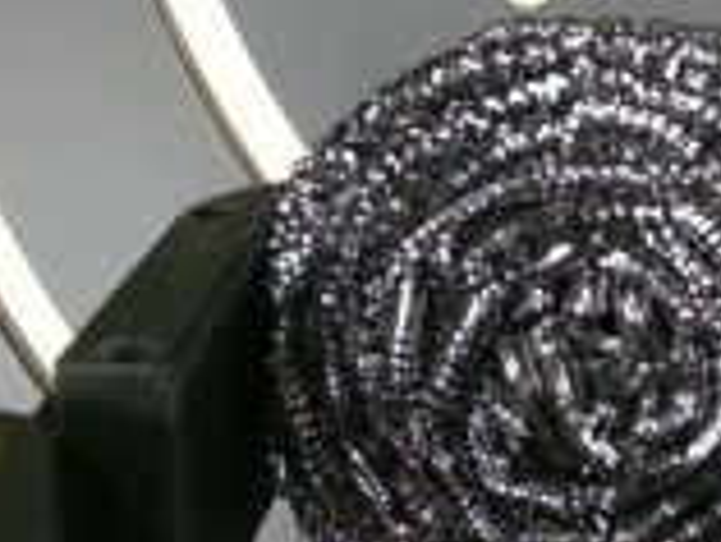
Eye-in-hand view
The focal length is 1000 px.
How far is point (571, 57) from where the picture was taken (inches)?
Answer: 3.0 inches
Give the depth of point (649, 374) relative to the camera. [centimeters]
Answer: 7.4 centimeters
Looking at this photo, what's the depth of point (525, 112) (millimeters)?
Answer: 77 millimeters
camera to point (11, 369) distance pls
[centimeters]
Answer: 14.3 centimeters
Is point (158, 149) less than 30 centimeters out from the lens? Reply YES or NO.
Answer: YES
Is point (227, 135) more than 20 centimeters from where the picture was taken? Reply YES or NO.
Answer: NO
